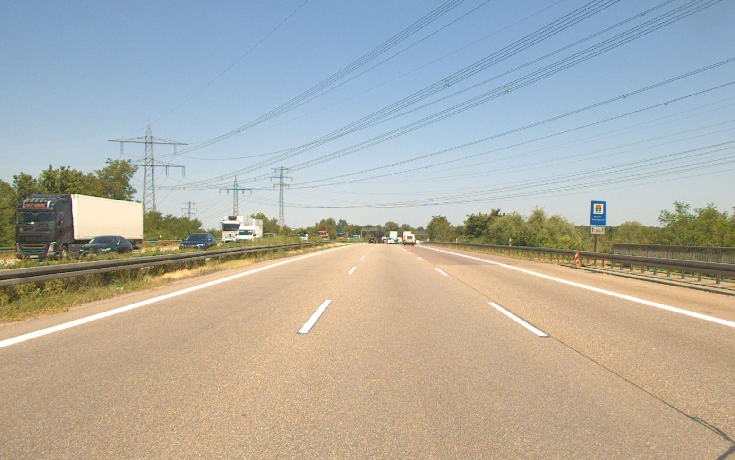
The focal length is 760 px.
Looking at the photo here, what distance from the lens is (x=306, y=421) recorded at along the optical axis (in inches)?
243

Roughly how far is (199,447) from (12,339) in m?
6.71

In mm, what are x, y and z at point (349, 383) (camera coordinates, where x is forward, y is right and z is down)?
(7777, -180, 1488)

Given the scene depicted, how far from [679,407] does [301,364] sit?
13.6 feet

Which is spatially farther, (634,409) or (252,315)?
(252,315)

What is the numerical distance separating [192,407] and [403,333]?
5537 millimetres

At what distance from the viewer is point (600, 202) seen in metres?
40.1

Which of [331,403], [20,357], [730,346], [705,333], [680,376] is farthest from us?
[705,333]

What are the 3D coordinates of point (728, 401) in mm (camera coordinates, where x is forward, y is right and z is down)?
(6932, 3341, 1511)

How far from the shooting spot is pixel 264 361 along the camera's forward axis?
9.10 m

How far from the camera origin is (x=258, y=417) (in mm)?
6308

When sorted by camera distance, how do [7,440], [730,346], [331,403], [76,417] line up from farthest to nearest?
[730,346] > [331,403] > [76,417] > [7,440]

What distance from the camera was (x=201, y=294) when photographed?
19101 millimetres

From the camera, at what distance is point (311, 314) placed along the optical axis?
14.4 meters

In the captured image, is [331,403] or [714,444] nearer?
[714,444]

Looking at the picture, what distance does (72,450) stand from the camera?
538 centimetres

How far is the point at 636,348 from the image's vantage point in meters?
10.2

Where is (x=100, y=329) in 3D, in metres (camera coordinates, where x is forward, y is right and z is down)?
(12.08, -4.15, 1.48)

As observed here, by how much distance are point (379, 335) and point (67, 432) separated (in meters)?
6.17

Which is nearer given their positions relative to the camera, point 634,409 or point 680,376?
point 634,409

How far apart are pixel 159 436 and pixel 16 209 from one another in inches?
2793

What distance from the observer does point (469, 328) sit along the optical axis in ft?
40.8

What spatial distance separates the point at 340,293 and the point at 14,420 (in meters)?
13.3
